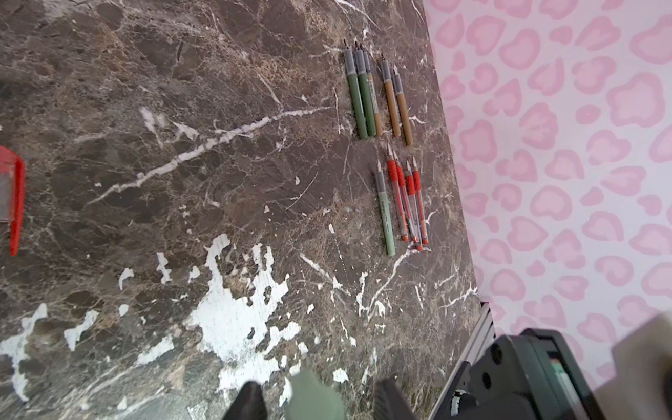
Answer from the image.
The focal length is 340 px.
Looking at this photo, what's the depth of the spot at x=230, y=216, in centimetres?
Somewhere near 27.9 cm.

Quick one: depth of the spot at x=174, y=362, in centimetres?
Around 22.9 cm.

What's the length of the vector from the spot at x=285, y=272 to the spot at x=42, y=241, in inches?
~7.3 in

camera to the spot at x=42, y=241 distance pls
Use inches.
7.1 in from the camera.

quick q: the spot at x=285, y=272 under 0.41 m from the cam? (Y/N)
Y

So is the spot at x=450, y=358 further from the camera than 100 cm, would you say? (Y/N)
N

